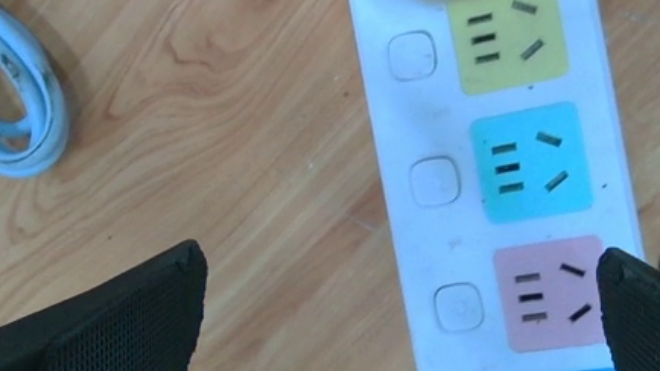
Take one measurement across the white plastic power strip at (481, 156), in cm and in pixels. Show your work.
Real size ≈ 7.6 cm
Edges: (382, 175), (620, 131)
Size in pixels = √((620 − 382)² + (175 − 131)²) = 242 px
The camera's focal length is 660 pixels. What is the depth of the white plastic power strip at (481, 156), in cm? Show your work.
Depth = focal length × real size ÷ size in pixels = 660 × 7.6 ÷ 242 = 20.7 cm
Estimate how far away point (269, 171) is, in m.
0.26
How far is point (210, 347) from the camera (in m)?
0.27
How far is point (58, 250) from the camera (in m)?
0.29
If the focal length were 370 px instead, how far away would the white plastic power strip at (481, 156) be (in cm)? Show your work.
Depth = focal length × real size ÷ size in pixels = 370 × 7.6 ÷ 242 = 11.6 cm
